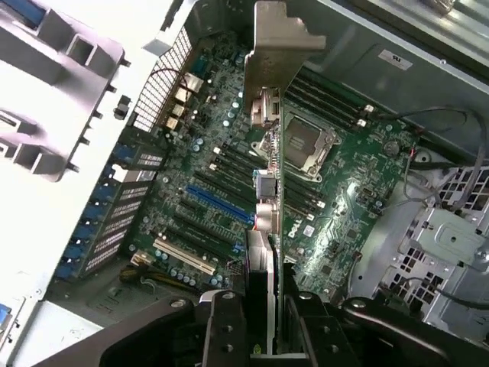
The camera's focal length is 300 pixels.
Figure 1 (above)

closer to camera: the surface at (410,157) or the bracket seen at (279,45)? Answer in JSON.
{"estimate": "bracket seen at (279,45)"}
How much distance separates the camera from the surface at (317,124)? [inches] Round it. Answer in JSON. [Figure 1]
{"estimate_in": 15}
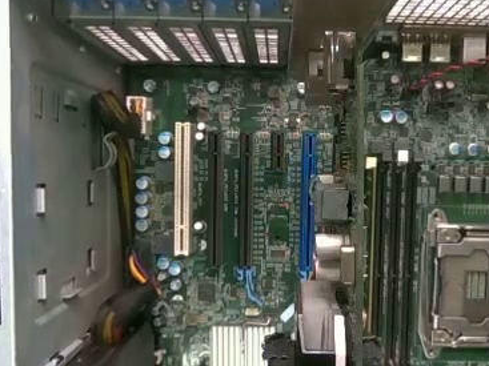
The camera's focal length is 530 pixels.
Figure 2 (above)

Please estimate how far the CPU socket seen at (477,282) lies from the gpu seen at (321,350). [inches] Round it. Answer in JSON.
{"estimate_in": 10}
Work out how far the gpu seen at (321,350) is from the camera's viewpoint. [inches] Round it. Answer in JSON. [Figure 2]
{"estimate_in": 5}
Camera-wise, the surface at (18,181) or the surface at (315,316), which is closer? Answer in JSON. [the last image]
{"estimate": "surface at (315,316)"}
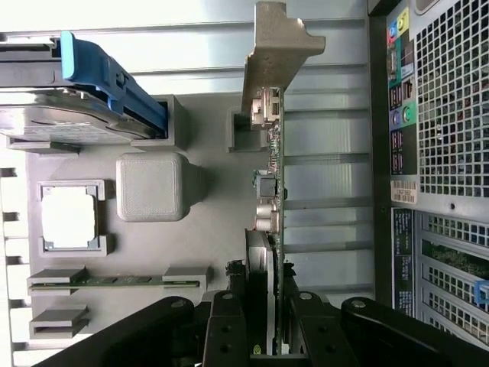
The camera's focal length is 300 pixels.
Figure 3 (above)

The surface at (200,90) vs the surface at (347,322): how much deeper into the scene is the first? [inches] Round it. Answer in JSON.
{"estimate_in": 7}
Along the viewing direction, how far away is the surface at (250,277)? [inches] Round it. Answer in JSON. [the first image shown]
{"estimate_in": 5}
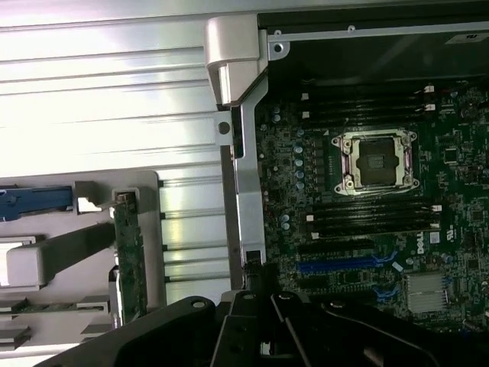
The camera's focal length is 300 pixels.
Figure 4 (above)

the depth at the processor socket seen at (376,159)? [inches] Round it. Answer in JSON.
{"estimate_in": 14}
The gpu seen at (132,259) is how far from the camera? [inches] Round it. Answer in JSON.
{"estimate_in": 12}
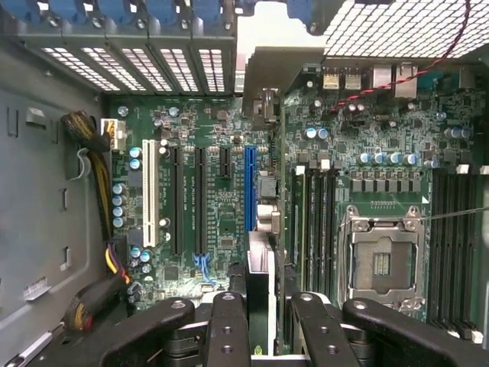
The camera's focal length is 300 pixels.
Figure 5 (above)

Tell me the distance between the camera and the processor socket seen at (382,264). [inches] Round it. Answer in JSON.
{"estimate_in": 10}
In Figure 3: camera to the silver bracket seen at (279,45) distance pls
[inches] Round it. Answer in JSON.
{"estimate_in": 4}
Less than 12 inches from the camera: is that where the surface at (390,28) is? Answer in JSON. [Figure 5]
{"estimate": true}
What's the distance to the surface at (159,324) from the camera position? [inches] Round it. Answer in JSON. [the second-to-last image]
{"estimate_in": 3}
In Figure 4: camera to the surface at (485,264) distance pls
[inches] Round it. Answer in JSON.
{"estimate_in": 14}
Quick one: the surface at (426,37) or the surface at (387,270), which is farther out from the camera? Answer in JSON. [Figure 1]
{"estimate": "surface at (387,270)"}
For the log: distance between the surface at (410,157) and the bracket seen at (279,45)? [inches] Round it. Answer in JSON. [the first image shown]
{"estimate_in": 13}
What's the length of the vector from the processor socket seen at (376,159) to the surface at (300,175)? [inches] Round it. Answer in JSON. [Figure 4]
{"estimate_in": 4}
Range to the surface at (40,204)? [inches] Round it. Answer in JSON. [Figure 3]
{"estimate_in": 10}
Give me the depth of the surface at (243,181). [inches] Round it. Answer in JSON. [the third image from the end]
{"estimate_in": 10}
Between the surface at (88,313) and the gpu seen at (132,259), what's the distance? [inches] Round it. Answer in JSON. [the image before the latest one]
{"estimate_in": 4}
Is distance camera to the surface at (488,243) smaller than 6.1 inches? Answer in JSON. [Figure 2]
{"estimate": false}
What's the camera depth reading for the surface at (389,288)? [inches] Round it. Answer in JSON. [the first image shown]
{"estimate_in": 16}
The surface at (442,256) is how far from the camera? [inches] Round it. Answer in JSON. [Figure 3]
{"estimate_in": 9}
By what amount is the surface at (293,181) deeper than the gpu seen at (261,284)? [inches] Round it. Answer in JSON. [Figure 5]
{"estimate_in": 5}
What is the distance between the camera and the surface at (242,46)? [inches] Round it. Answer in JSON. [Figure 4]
{"estimate_in": 8}
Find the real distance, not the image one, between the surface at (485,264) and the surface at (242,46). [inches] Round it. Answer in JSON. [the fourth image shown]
{"estimate_in": 15}
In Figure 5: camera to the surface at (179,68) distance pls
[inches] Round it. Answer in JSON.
{"estimate_in": 7}
